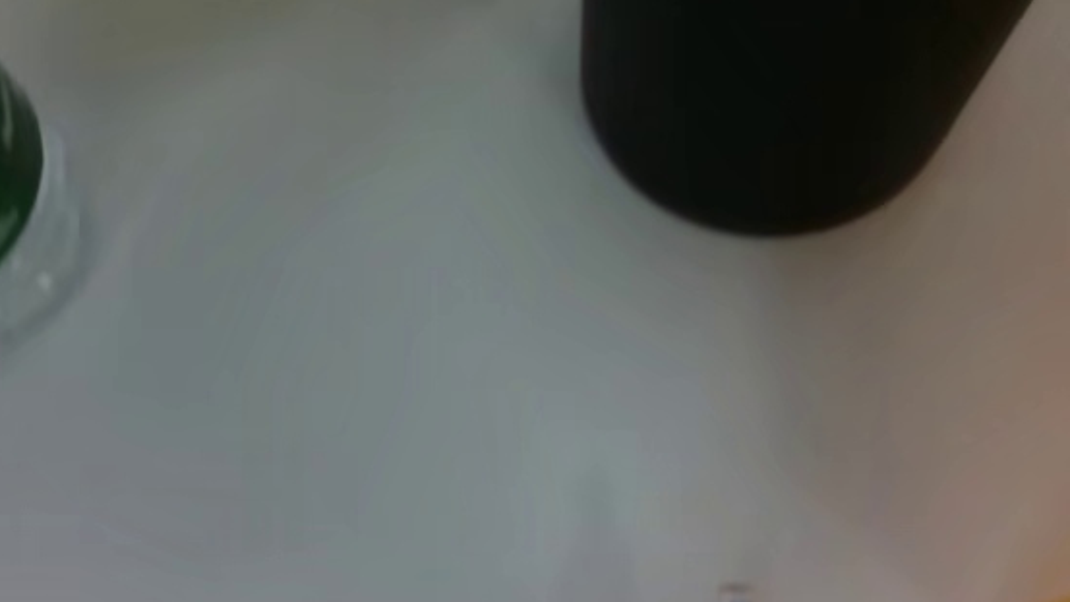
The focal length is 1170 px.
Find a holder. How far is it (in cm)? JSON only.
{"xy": [780, 51], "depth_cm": 18.0}
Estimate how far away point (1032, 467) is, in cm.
22.6
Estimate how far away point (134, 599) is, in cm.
23.5
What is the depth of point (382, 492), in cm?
23.6
